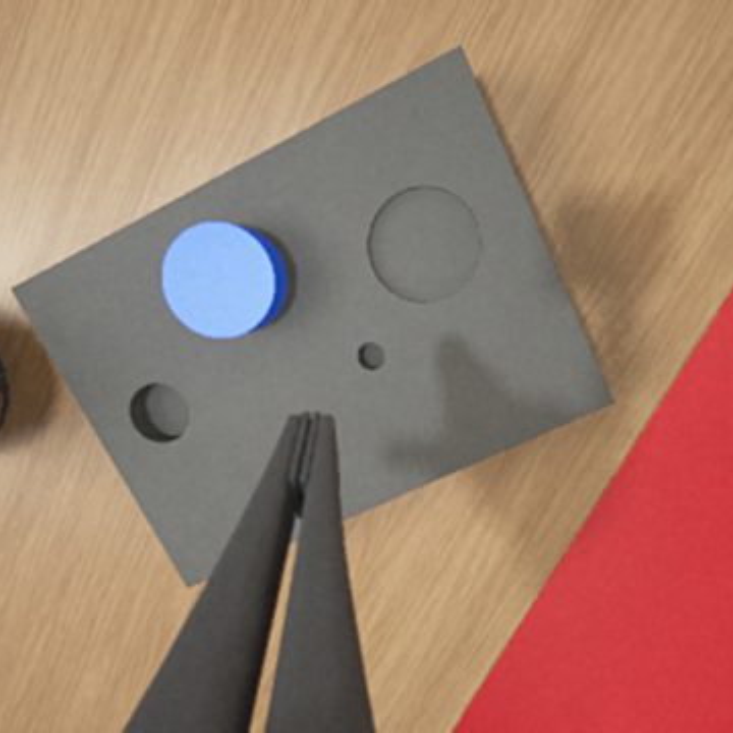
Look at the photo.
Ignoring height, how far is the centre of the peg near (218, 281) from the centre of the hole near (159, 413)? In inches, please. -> 2.5
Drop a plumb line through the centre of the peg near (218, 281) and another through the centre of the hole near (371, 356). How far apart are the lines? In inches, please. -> 2.4
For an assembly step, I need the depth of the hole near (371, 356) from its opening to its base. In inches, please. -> 0.3
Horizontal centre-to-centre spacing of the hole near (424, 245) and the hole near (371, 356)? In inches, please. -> 1.9
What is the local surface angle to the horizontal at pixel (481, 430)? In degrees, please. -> 0
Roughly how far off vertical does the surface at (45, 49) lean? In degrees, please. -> 90
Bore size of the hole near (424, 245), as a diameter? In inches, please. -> 1.7
